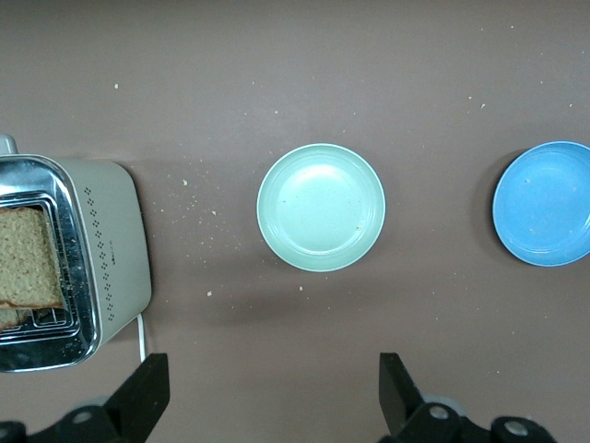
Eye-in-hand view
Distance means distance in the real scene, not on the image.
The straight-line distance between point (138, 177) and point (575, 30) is 71 cm.
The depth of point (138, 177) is 56 cm.
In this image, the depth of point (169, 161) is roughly 56 cm.
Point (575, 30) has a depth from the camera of 54 cm.
